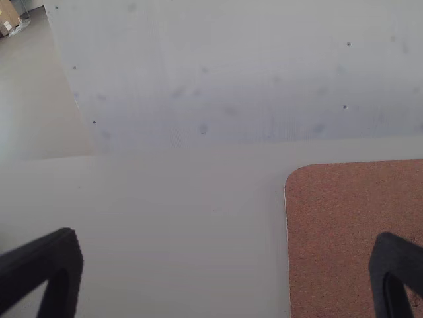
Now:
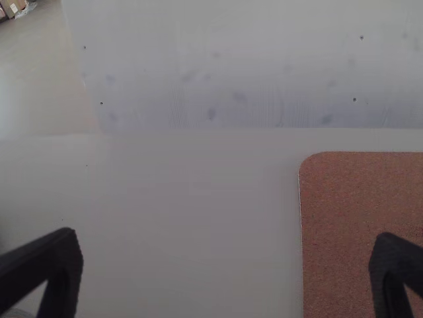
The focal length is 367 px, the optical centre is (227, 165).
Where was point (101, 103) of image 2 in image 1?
[94, 122]
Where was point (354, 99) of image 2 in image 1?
[344, 107]
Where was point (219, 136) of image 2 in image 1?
[206, 153]
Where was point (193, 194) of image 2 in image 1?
[181, 213]
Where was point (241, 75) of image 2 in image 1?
[230, 89]
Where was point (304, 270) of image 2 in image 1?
[291, 284]
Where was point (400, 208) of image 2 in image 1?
[388, 218]
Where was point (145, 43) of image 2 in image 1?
[134, 61]
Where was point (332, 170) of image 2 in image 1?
[319, 183]
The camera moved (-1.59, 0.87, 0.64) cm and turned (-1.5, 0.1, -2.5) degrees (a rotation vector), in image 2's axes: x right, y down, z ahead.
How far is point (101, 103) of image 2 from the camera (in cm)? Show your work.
Same point in image 1: (94, 122)
Lens distortion: too large to triangulate
Depth by eye ≈ 79.5 cm
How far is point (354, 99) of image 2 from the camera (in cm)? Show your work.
Same point in image 1: (344, 107)
Lens distortion: too large to triangulate
Depth by eye ≈ 73.5 cm
